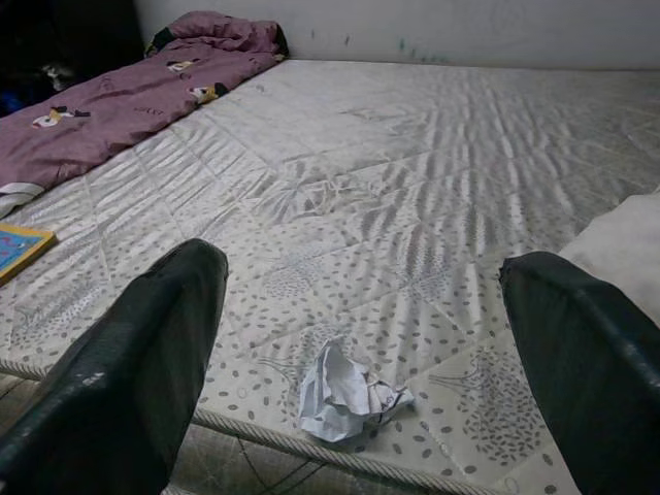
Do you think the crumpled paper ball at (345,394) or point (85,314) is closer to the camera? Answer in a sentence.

That would be the crumpled paper ball at (345,394).

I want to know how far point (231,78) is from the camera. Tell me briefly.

Looks like 1155 mm.

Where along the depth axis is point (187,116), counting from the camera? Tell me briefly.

Depth: 983 mm.

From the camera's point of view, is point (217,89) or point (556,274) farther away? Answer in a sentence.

Point (217,89) is more distant.

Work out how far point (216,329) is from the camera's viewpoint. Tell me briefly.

Estimated at 99 mm.

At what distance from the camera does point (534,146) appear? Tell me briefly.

777 mm from the camera.

